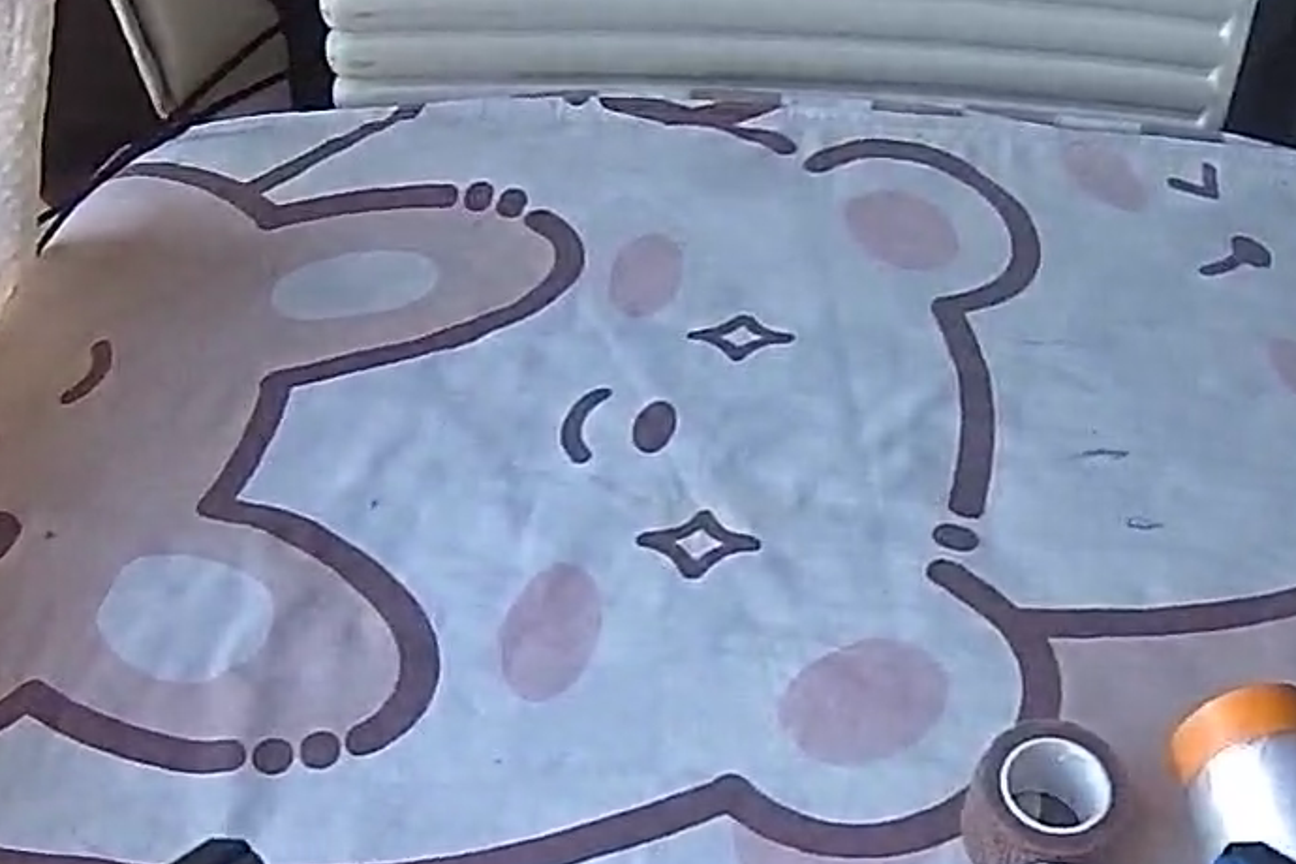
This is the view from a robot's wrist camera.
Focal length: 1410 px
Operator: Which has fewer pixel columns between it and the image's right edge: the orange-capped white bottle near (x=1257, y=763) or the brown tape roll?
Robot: the orange-capped white bottle
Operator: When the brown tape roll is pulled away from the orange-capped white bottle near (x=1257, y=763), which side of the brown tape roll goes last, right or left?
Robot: right
